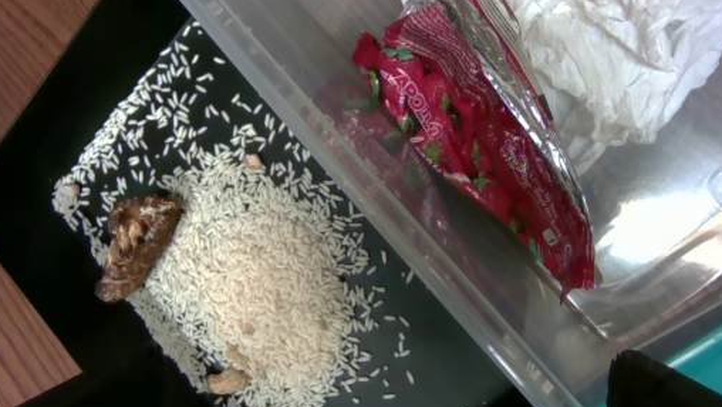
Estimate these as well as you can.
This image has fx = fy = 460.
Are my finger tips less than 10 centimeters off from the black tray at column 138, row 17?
nope
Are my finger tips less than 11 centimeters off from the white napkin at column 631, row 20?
nope
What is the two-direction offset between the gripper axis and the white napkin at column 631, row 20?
8.6 centimeters right, then 6.0 centimeters up
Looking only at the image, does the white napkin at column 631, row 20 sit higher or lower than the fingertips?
higher
